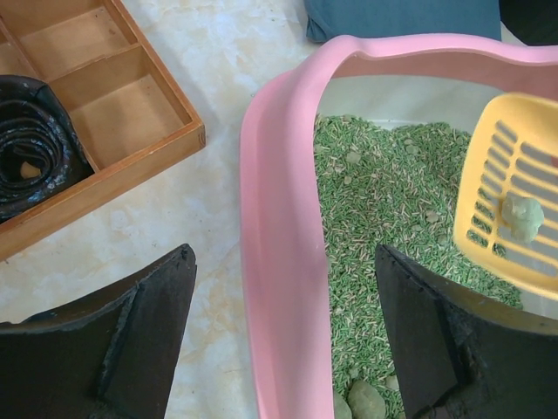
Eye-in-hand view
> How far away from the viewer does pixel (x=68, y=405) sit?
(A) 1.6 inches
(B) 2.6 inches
(B) 2.6 inches
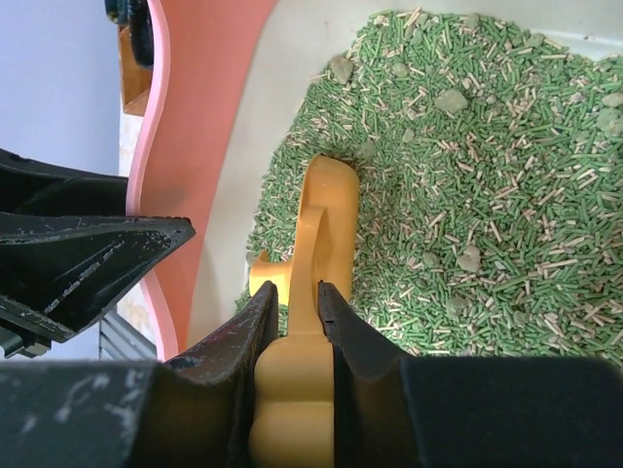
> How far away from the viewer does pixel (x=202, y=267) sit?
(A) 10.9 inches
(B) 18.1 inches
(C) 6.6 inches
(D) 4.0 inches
(A) 10.9 inches
